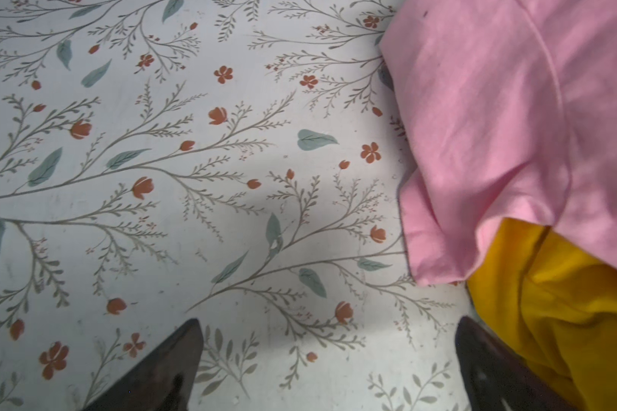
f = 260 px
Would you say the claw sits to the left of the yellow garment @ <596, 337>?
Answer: Yep
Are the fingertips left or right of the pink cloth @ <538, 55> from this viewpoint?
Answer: left
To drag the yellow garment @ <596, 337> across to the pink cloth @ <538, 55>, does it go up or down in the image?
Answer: up
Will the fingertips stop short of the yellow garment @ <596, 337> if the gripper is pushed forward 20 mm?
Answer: Nope
